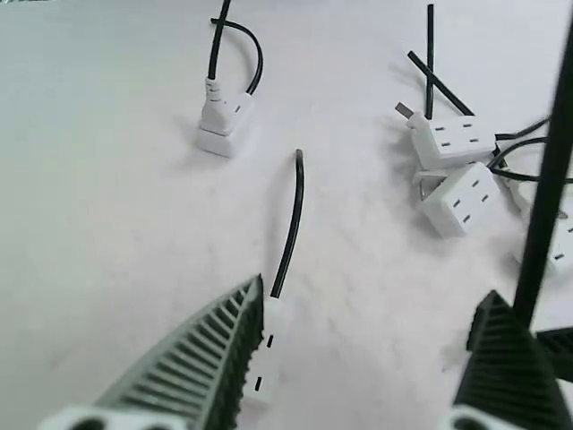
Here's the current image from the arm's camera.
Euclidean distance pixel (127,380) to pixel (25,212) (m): 0.248
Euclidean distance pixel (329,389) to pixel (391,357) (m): 0.039
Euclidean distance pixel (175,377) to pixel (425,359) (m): 0.177
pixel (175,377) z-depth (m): 0.086
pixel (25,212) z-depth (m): 0.280
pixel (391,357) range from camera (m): 0.226
